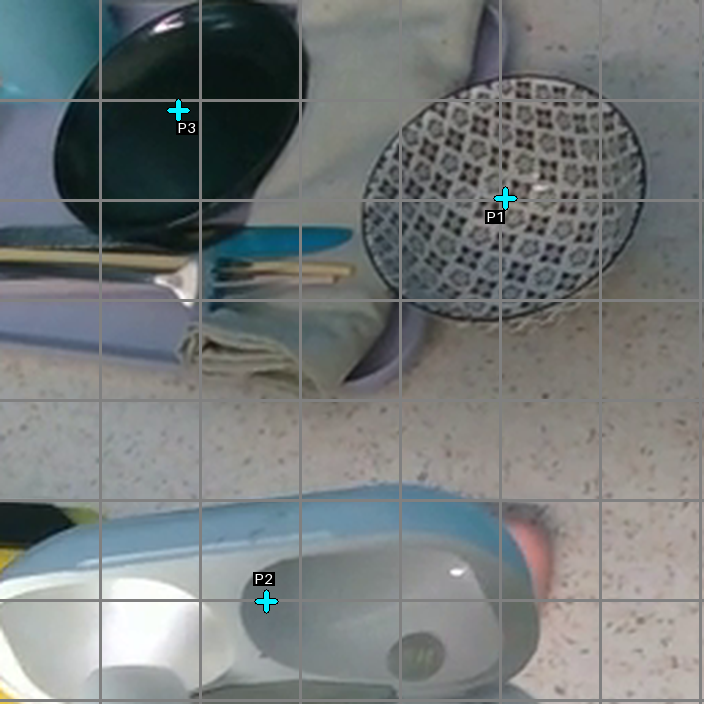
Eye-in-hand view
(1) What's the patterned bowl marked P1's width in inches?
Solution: 4.6 inches.
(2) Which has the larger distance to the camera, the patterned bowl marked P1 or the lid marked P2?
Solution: The patterned bowl.
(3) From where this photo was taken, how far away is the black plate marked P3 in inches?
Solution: 22.1 inches.
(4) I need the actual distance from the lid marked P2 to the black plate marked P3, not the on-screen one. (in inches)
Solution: 20.3 inches.
